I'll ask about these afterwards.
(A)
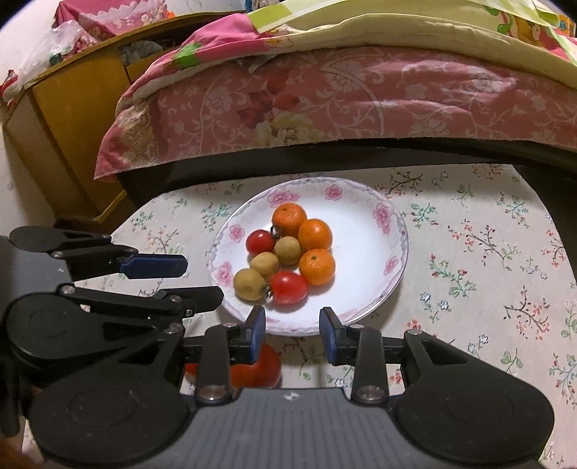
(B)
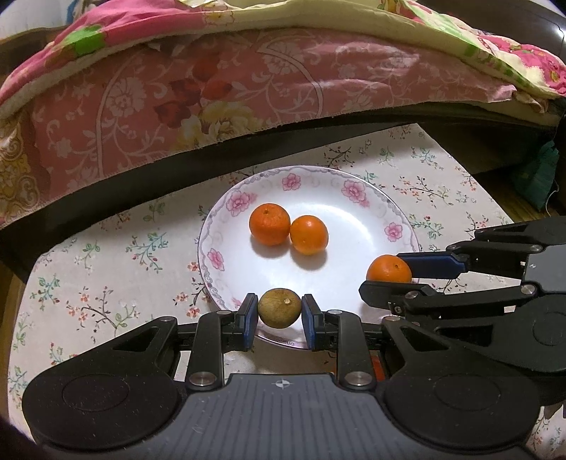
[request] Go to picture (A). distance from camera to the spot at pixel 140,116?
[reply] 33.6 centimeters.
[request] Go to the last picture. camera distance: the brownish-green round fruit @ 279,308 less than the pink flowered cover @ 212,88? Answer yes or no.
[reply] Yes
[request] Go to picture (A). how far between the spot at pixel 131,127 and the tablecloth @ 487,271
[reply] They're about 51.4 centimeters apart.
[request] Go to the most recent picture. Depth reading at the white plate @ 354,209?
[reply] Looks like 25.5 centimeters.
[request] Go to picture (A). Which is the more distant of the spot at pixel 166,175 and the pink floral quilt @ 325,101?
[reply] Farther: the spot at pixel 166,175
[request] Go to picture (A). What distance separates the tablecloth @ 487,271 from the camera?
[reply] I'd say 20.3 centimeters.
